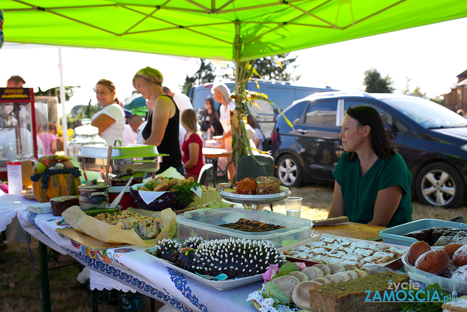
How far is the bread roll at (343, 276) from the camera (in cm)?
97.9
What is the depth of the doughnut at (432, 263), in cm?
89.1
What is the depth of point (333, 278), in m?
0.969
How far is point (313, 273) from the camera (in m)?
1.030
